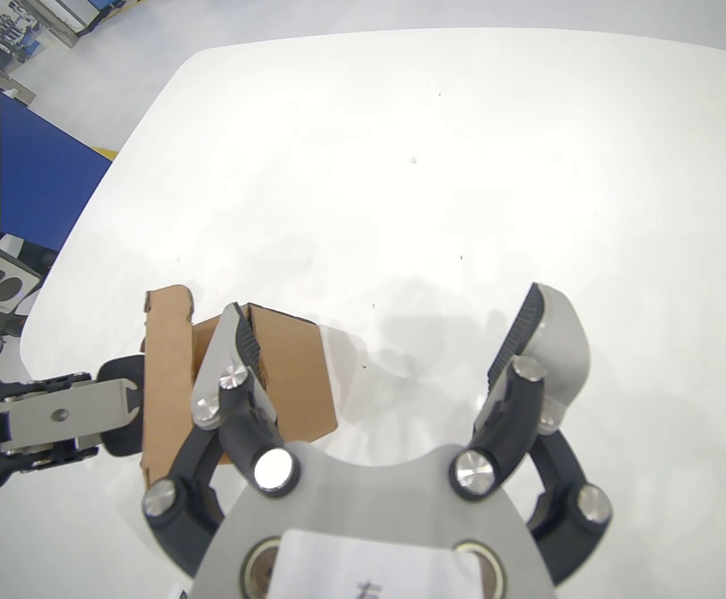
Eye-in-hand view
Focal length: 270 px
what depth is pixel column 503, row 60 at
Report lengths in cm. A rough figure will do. Depth: 25 cm.
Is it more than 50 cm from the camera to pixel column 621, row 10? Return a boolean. true
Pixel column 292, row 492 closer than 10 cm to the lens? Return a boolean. true
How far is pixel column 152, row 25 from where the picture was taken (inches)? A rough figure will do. 102 in from the camera.
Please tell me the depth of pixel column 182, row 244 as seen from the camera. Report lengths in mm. Approximately 311 mm.
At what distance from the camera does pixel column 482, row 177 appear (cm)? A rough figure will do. Maybe 23 cm.
